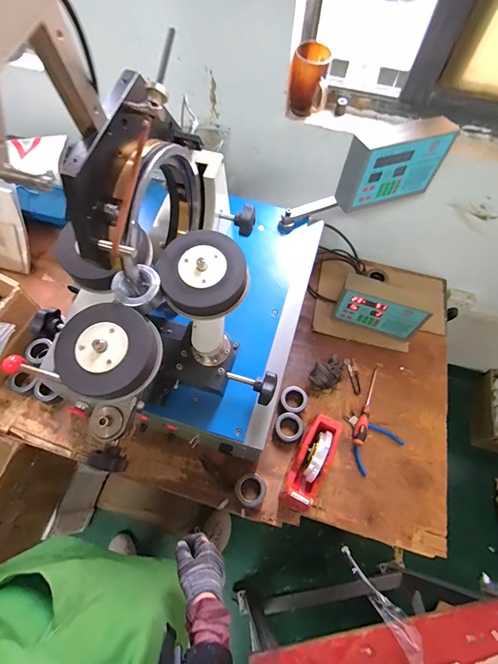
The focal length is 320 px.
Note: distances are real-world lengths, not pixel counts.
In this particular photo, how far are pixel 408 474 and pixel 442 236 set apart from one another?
0.649 m

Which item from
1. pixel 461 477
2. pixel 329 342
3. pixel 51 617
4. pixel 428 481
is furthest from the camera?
pixel 461 477

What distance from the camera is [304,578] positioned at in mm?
1171

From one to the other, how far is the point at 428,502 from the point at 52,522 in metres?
1.051

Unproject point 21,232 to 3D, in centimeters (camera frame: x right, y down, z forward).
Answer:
(-67.2, -29.3, 93.8)

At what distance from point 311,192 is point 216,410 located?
0.658 m

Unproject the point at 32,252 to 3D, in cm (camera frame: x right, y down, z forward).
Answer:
(-69.0, -25.4, 101.1)

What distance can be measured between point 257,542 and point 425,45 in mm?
1550

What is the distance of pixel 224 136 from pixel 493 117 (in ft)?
2.080

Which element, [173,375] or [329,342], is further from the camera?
[329,342]

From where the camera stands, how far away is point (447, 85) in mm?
703

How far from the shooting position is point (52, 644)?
0.367m

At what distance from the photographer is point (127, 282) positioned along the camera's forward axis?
1.564ft

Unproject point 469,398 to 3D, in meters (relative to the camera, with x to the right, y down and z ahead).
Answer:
(0.935, 0.284, 1.349)

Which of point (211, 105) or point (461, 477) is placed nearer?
point (211, 105)

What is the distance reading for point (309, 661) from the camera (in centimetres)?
56.8

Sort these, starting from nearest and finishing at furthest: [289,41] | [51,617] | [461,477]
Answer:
[51,617]
[289,41]
[461,477]

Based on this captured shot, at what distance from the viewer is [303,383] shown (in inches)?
33.21

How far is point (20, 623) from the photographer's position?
379 millimetres

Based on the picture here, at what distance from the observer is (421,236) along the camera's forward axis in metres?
0.915

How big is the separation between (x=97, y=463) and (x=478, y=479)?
4.956 ft

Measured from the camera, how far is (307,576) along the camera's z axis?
1.164 metres

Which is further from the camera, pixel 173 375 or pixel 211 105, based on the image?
pixel 211 105
